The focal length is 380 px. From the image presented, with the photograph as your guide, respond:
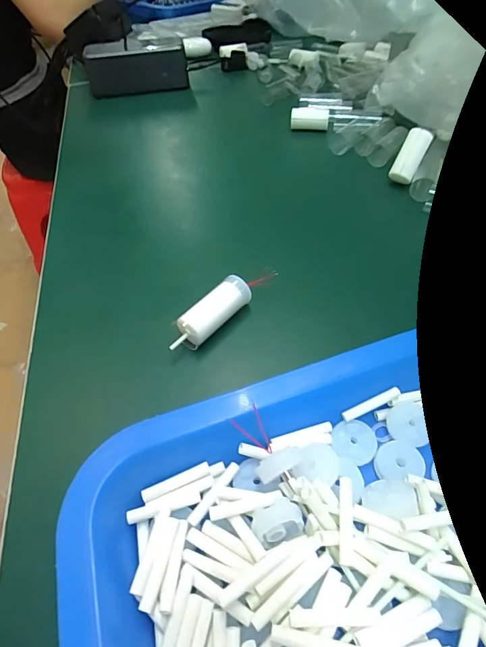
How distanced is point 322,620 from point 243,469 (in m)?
0.061

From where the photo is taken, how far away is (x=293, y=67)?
572 millimetres

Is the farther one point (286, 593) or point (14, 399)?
point (14, 399)

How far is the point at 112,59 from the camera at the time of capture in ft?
1.626

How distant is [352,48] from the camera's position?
55.7 cm

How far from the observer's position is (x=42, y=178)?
1.014 m

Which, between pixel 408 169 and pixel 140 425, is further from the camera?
pixel 408 169

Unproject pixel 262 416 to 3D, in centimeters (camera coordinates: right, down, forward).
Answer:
(0.9, 4.2, 16.8)

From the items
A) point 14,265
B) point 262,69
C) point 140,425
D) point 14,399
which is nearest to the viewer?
point 140,425

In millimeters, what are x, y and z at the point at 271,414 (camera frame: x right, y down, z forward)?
(13, 41, 170)

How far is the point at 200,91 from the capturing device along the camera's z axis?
1.711ft

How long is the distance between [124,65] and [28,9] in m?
0.495

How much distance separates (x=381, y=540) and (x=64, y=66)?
0.883 meters

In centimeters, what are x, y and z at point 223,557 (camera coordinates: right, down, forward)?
(-0.7, 8.9, 14.4)

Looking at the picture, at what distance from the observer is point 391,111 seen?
412 mm

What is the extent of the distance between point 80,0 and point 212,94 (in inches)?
18.65

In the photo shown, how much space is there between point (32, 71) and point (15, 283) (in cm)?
79.4

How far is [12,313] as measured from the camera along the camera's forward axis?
130.0cm

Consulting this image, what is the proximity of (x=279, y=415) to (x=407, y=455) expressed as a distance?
6.1 centimetres

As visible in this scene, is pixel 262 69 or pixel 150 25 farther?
pixel 150 25

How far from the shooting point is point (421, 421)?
0.179 meters

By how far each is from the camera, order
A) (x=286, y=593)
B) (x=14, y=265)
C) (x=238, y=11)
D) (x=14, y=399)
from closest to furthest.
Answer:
(x=286, y=593), (x=238, y=11), (x=14, y=399), (x=14, y=265)

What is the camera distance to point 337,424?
18.3 cm
